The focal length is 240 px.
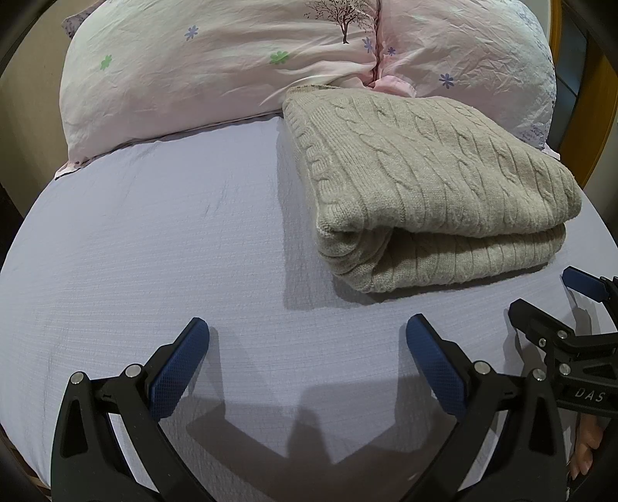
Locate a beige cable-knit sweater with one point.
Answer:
(425, 185)

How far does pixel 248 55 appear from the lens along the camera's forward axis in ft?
0.651

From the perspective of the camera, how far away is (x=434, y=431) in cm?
7.7

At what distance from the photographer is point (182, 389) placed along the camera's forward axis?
74 mm

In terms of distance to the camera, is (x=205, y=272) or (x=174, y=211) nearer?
(x=205, y=272)

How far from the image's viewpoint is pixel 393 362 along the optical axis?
0.330 feet

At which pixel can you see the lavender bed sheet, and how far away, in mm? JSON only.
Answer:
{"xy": [154, 251], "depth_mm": 137}

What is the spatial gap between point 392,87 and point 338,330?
1.053ft

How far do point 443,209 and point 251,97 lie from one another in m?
0.256

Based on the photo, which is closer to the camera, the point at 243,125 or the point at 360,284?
the point at 360,284

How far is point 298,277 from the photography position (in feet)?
0.424

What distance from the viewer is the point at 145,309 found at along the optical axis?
4.47 inches

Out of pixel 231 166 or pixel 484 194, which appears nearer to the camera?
pixel 484 194

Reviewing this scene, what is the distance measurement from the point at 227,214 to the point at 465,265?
0.156 metres

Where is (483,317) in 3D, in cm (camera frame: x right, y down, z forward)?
(10.4, 3.8, 11.0)

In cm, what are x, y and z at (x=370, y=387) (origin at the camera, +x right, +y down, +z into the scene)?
(2.9, 6.2, 9.4)

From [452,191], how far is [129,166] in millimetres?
320

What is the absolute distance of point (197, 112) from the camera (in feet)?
0.772

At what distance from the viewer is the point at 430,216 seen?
9.4cm
